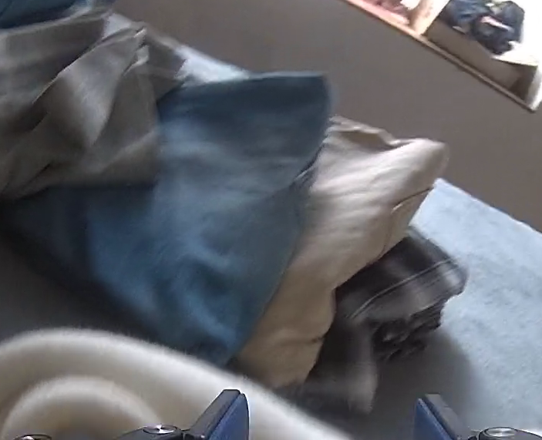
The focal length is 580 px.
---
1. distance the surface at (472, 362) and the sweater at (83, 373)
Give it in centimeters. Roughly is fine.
37
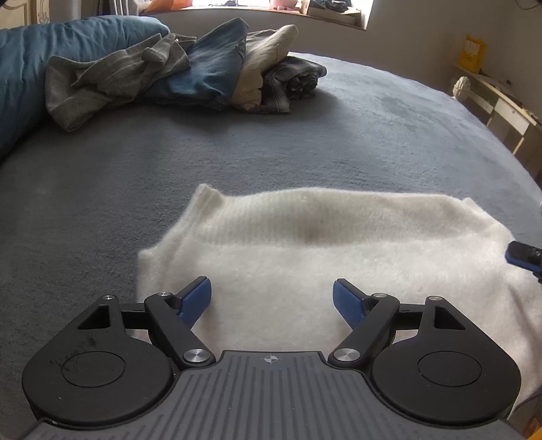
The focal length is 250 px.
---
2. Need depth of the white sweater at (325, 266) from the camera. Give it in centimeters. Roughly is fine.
19
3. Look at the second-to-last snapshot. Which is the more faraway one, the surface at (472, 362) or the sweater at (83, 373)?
surface at (472, 362)
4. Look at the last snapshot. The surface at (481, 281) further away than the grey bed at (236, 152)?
no
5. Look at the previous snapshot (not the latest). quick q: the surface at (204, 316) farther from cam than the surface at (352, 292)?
no
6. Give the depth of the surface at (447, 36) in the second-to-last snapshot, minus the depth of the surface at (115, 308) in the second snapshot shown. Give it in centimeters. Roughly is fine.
146
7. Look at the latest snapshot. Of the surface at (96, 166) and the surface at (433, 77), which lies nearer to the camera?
surface at (96, 166)
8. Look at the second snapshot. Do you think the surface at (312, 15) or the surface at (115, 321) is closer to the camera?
surface at (115, 321)
